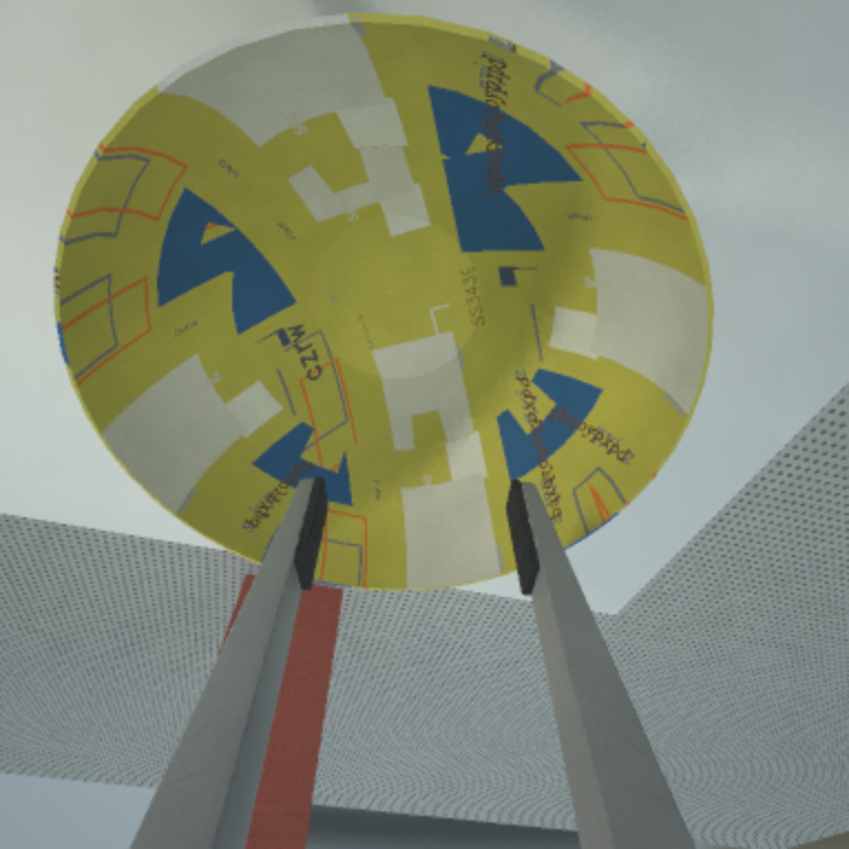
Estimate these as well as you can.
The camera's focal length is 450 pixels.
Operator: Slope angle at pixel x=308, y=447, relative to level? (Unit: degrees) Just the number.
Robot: 52
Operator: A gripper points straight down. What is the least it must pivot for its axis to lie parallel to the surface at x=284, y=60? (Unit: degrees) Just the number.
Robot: 14
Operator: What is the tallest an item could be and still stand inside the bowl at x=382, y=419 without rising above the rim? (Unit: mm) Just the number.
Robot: 82
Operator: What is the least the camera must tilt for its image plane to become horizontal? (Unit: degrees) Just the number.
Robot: 38
